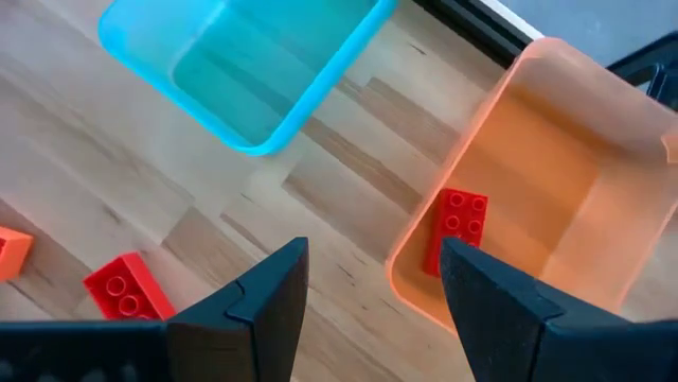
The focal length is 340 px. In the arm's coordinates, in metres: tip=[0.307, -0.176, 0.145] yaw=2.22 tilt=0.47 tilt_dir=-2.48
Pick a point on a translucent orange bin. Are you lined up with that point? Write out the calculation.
Translucent orange bin: at (561, 152)
Where the gripper would land: (361, 238)
Error right in the picture ~ 0.160 m
Error up in the picture ~ 0.070 m
Picture right, in the arm's axes = (cos(yaw), sin(yaw)) = (cos(2.22), sin(2.22)) = (-0.605, 0.797)
Picture up, in the arm's axes = (-sin(yaw), cos(yaw)) = (-0.797, -0.605)
Move = error right * picture right + error up * picture up = 0.160 * (-0.605, 0.797) + 0.070 * (-0.797, -0.605) = (-0.153, 0.085) m
Target = tip + move = (0.307, -0.176) + (-0.153, 0.085) = (0.154, -0.091) m
Distance to move = sqrt((-0.153)**2 + 0.085**2) = 0.175 m
Lined up (within 0.02 m)? 0.175 >= 0.02, so no
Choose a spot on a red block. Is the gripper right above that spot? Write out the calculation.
Red block: at (130, 298)
Where the gripper would land: (361, 238)
Error right in the picture ~ -0.161 m
Error up in the picture ~ -0.041 m
Picture right, in the arm's axes = (cos(yaw), sin(yaw)) = (cos(2.22), sin(2.22)) = (-0.605, 0.797)
Picture up, in the arm's axes = (-sin(yaw), cos(yaw)) = (-0.797, -0.605)
Move = error right * picture right + error up * picture up = -0.161 * (-0.605, 0.797) + (-0.041) * (-0.797, -0.605) = (0.130, -0.104) m
Target = tip + move = (0.307, -0.176) + (0.130, -0.104) = (0.437, -0.280) m
Distance to move = sqrt(0.130**2 + (-0.104)**2) = 0.166 m
Lined up (within 0.02 m)? 0.166 >= 0.02, so no
